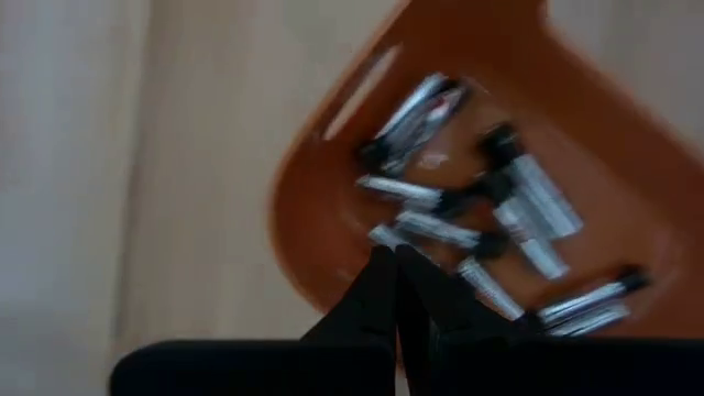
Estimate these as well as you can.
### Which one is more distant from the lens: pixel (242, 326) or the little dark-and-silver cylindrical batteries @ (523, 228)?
pixel (242, 326)

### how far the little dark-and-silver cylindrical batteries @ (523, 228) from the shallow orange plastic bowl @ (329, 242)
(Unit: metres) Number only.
0.07

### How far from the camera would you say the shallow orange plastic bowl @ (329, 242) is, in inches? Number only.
6

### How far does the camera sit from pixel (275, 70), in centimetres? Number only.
15

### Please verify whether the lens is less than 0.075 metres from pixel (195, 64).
No

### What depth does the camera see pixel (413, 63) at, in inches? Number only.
5

